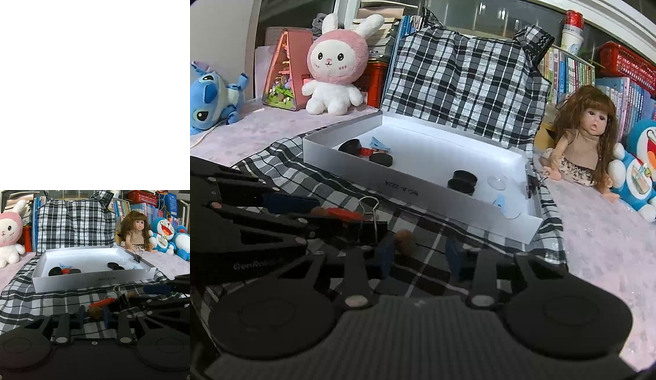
If I'm looking through this camera, how far away is the white shallow box at <423, 189>? Tell me briefly.
Answer: The white shallow box at <423, 189> sits 219 millimeters from the camera.
If I'm looking through this camera, how far away is the surface at <500, 96>? Tell me briefly.
Answer: The surface at <500, 96> sits 460 millimeters from the camera.
If I'm looking through this camera, how far away is the black binder clip at <368, 227>? Tell me briefly.
Answer: The black binder clip at <368, 227> sits 175 millimeters from the camera.
If I'm looking through this camera, how far away is the surface at <430, 8>? Tell me briefly.
Answer: The surface at <430, 8> sits 685 millimeters from the camera.
If I'm looking through this camera, how far away is the surface at <355, 140>? Tell me briefly.
Answer: The surface at <355, 140> sits 299 millimeters from the camera.
If I'm looking through this camera, how far away is the surface at <577, 44>? Tell me briefly.
Answer: The surface at <577, 44> sits 432 millimeters from the camera.
How far off is the surface at <239, 185> from whoever took this picture? Tell me briefly.
Answer: Seen from the camera, the surface at <239, 185> lies at a depth of 121 millimeters.
From this vantage point, how far off is the surface at <550, 139>? Tell me briefly.
Answer: From the lens, the surface at <550, 139> is about 479 millimeters away.
